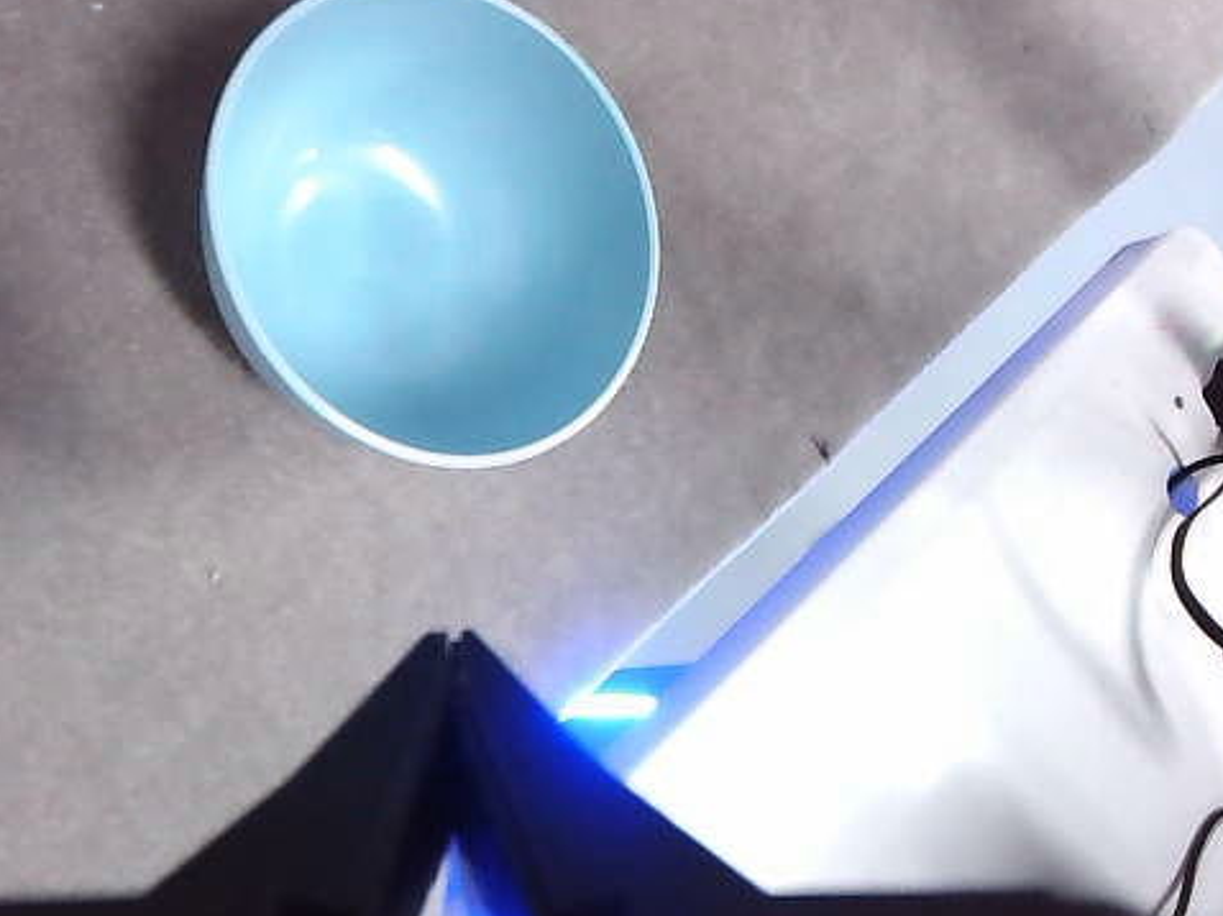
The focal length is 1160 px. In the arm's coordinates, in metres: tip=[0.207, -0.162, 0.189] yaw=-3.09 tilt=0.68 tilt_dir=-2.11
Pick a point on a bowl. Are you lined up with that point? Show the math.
Bowl: at (433, 211)
Spot straight below the gripper: (151, 688)
Gap right in the picture ≈ 0.071 m
Gap up in the picture ≈ 0.131 m
Picture right, in the arm's axes = (cos(yaw), sin(yaw)) = (cos(-3.09), sin(-3.09)) = (-0.999, -0.052)
Picture up, in the arm's axes = (-sin(yaw), cos(yaw)) = (0.052, -0.999)
Move = gap right × picture right + gap up × picture up = 0.071 × (-0.999, -0.052) + 0.131 × (0.052, -0.999) = (-0.064, -0.135) m
New position = tip + move = (0.207, -0.162) + (-0.064, -0.135) = (0.143, -0.297) m
Distance to move = √((-0.064)² + (-0.135)²) = 0.149 m
Lined up (within 0.02 m)? 0.149 ≥ 0.02, so no
